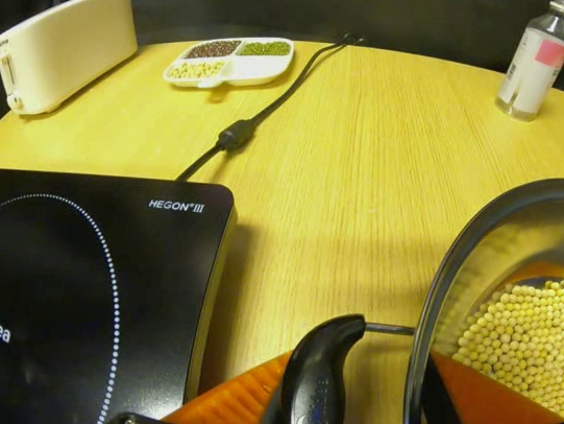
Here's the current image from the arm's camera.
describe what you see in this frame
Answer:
A black induction cooktop, a white toaster, a divided white dish of beans, a bottle and a pot of yellow beans are on a table, with orange gripper fingers at the bottom edge.
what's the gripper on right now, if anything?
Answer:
looks like a pot's black handle
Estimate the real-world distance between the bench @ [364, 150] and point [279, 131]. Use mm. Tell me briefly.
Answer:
The bench @ [364, 150] and point [279, 131] sit about 80 millimetres from each other.
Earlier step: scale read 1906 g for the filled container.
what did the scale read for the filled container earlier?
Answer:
It read 1906 g.
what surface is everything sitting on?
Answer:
light wood-grain table
